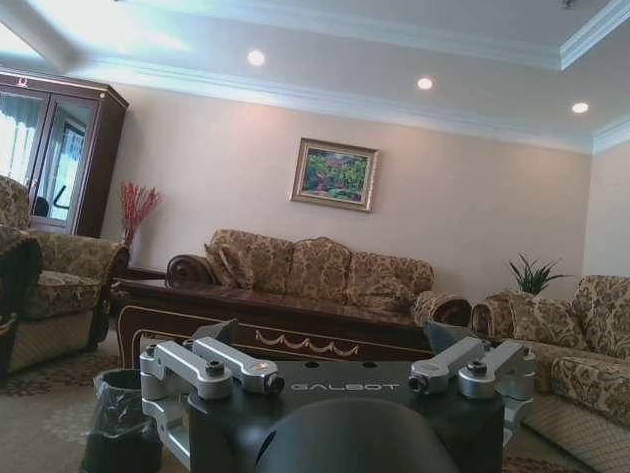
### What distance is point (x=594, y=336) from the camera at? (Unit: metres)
2.368 metres

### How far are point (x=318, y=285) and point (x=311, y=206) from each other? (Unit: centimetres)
82.8 centimetres

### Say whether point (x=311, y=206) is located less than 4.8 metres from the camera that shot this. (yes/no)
yes

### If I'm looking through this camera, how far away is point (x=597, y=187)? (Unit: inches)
149.2 inches

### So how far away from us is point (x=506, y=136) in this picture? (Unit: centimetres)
394.3 centimetres

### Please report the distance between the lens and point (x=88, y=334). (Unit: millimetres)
2228 millimetres

